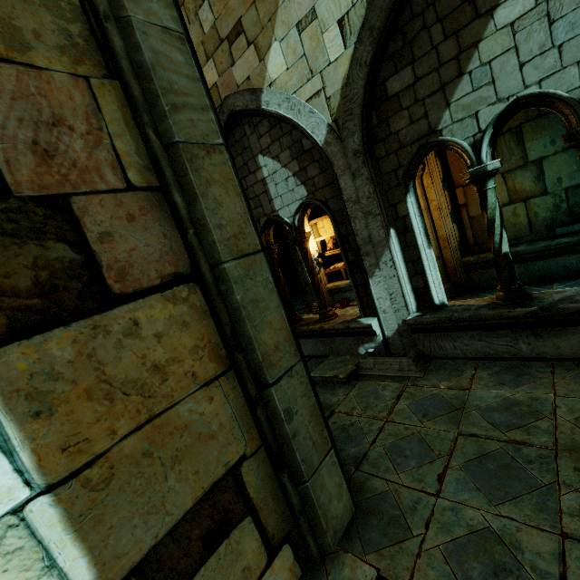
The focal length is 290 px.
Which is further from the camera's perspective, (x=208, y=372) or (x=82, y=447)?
(x=208, y=372)

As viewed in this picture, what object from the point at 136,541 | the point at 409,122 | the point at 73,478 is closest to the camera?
the point at 73,478

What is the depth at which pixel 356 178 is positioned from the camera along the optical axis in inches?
180

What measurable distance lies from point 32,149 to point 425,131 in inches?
166

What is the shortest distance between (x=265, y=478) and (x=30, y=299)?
1.92 meters

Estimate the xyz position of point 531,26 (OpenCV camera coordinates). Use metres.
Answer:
(2.52, -2.75, 3.03)

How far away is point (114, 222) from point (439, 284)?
432 cm

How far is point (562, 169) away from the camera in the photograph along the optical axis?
578 centimetres

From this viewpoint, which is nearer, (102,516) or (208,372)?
(102,516)

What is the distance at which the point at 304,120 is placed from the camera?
4.80m

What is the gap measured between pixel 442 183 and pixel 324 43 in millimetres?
4092

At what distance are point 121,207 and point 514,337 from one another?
464 centimetres

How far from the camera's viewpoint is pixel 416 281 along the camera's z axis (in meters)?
4.64

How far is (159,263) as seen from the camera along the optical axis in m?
1.86

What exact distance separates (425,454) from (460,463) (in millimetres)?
324

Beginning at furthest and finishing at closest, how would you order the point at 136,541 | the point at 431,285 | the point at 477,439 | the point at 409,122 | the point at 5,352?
1. the point at 431,285
2. the point at 409,122
3. the point at 477,439
4. the point at 136,541
5. the point at 5,352

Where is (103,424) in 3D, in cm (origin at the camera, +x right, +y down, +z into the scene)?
(-98, 71, 152)

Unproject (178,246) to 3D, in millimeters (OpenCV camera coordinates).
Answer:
(-754, -293, 1971)

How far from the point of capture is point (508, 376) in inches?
145

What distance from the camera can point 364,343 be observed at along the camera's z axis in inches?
212

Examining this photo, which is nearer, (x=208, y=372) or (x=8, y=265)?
(x=8, y=265)

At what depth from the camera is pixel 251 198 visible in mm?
6285

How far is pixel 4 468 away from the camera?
1248 millimetres
